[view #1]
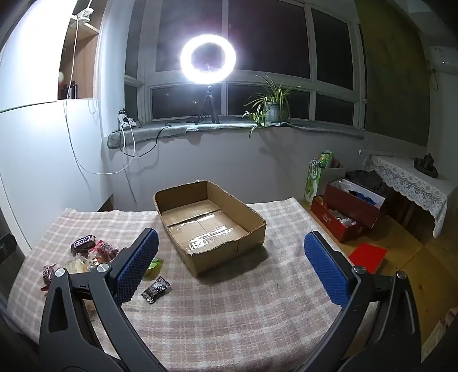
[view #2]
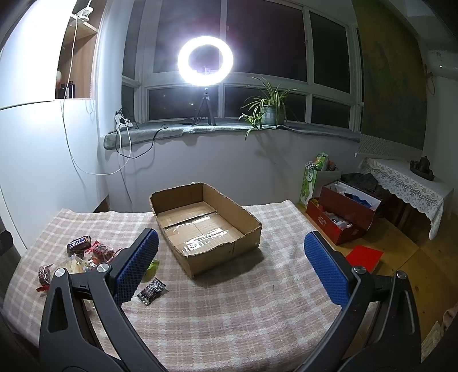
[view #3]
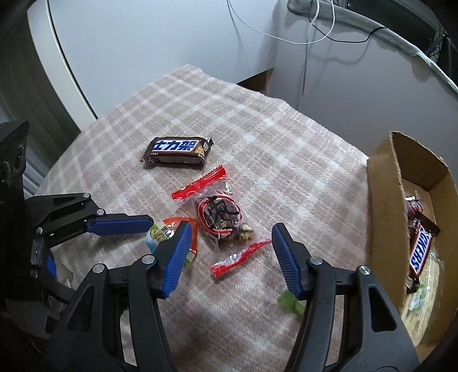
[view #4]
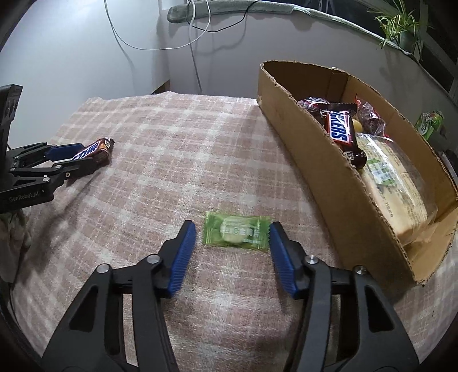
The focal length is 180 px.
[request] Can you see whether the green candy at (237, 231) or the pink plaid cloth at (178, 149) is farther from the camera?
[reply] pink plaid cloth
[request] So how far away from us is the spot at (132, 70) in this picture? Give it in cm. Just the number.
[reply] 41.1
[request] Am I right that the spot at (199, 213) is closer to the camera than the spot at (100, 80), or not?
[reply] yes
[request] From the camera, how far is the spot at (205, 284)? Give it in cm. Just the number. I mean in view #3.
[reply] 12.5
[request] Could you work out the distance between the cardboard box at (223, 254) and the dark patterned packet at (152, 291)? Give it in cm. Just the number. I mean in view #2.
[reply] 13.9
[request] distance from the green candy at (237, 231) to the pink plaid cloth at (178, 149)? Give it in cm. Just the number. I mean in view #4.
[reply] 10.4
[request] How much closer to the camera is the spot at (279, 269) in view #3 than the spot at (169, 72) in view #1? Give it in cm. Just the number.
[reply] 111.6
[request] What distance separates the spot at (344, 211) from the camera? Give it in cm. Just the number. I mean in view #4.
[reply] 9.1
